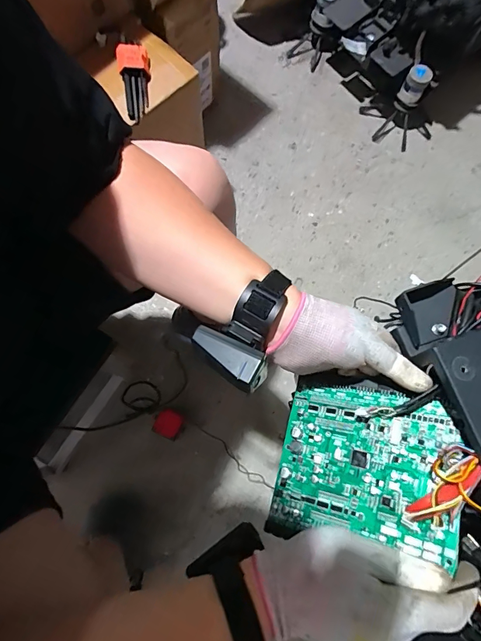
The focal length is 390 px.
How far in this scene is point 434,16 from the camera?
0.931m

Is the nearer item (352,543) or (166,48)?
(352,543)

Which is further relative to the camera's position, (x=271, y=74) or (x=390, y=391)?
(x=271, y=74)

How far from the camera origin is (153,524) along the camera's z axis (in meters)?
0.803

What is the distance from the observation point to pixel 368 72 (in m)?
1.120

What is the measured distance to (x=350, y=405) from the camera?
1.230ft

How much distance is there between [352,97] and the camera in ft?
3.721

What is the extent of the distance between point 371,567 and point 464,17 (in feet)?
3.745

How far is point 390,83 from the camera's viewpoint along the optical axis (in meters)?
1.118

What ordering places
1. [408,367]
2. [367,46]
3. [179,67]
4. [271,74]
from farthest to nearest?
1. [271,74]
2. [367,46]
3. [179,67]
4. [408,367]

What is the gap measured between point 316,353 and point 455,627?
0.208 meters

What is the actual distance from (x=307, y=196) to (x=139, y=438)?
2.445ft

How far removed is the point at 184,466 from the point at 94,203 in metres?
0.672

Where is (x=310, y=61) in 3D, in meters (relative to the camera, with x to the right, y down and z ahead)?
(0.205, -0.762, 1.147)

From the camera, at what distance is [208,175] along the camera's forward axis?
448 millimetres

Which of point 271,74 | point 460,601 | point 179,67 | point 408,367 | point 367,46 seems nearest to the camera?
point 460,601

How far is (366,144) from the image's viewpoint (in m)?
1.078

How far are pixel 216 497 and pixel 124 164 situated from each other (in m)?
0.721

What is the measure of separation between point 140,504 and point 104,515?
0.074 m

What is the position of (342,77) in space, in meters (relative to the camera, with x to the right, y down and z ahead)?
(0.307, -0.726, 1.167)

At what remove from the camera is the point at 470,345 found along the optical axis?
0.318 meters

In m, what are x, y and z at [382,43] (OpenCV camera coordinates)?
(0.371, -0.722, 1.018)
